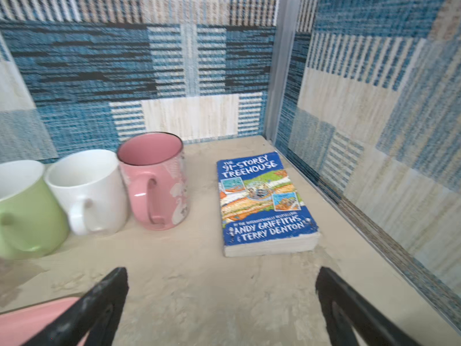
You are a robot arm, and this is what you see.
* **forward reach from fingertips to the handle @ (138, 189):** 12 cm
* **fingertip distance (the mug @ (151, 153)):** 24 cm
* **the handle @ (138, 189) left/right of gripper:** Left
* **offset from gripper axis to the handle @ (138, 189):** 9 cm to the left, 2 cm down
